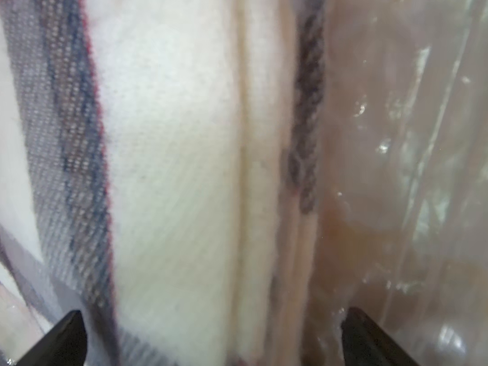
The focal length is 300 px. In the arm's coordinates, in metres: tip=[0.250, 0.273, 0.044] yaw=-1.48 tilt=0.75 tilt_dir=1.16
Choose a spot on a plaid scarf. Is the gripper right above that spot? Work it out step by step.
Plaid scarf: pixel (101, 32)
Going straight down, the gripper lands at: (210, 331)
Error right in the picture ≈ -0.007 m
Error up in the picture ≈ 0.079 m
Picture right, in the arm's axes = (cos(yaw), sin(yaw)) = (cos(-1.48), sin(-1.48)) = (0.091, -0.996)
Picture up, in the arm's axes = (-sin(yaw), cos(yaw)) = (0.996, 0.091)
Move = error right × picture right + error up × picture up = -0.007 × (0.091, -0.996) + 0.079 × (0.996, 0.091) = (0.078, 0.014) m
Goal = tip + move = (0.250, 0.273) + (0.078, 0.014) = (0.328, 0.287) m
Distance to move = √(0.078² + 0.014²) = 0.079 m
Lined up (within 0.02 m)? 0.079 ≥ 0.02, so no
